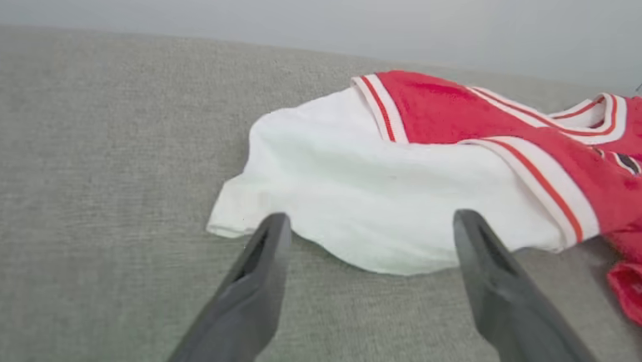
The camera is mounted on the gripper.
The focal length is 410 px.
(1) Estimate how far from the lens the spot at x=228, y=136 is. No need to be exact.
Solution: Maybe 24 cm.
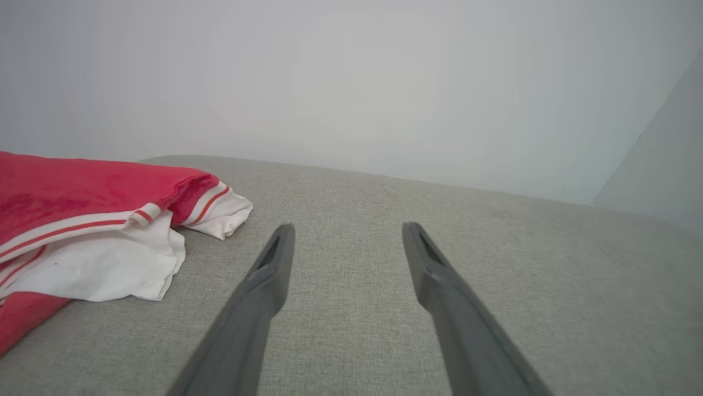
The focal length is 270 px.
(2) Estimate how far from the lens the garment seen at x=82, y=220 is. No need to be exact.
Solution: Maybe 20 cm.
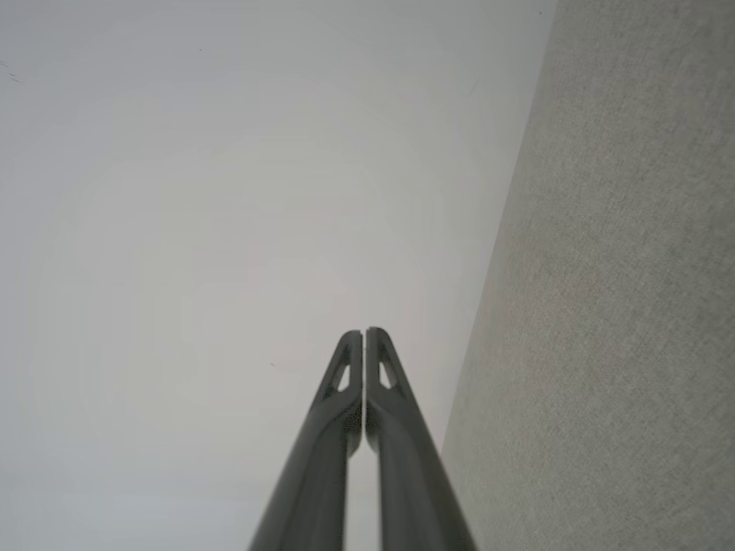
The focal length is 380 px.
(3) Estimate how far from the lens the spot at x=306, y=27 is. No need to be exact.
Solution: Maybe 45 cm.
